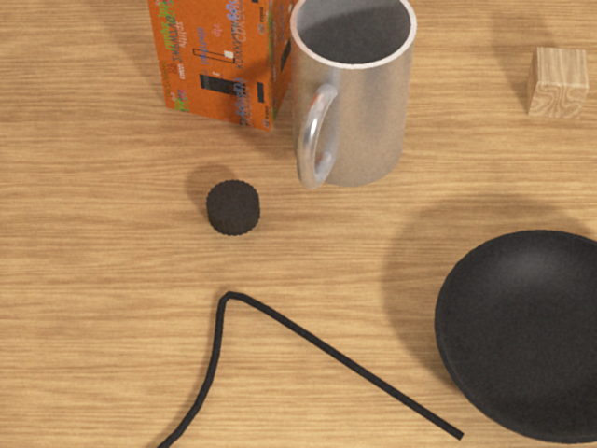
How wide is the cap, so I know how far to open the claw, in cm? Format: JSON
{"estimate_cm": 3.1}
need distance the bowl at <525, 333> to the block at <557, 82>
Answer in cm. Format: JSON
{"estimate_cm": 16.4}
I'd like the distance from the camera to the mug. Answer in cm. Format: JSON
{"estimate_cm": 54.2}
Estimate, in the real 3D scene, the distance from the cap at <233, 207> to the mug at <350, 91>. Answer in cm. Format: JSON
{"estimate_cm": 10.0}
